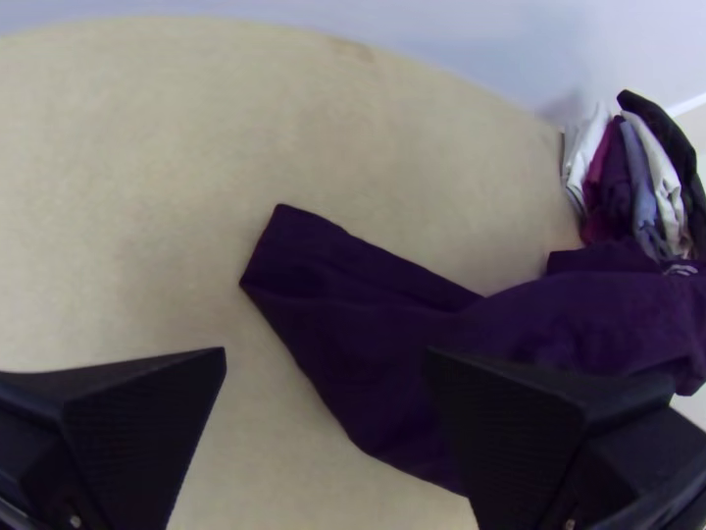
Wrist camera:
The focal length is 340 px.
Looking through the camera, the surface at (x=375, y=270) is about 19 cm away.
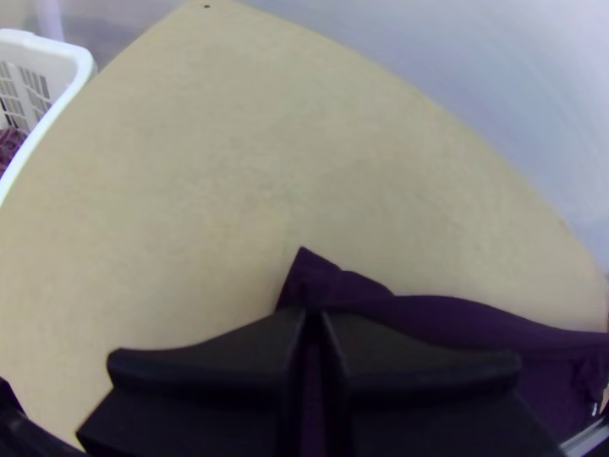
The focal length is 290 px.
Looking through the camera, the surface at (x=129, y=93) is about 17 cm away.
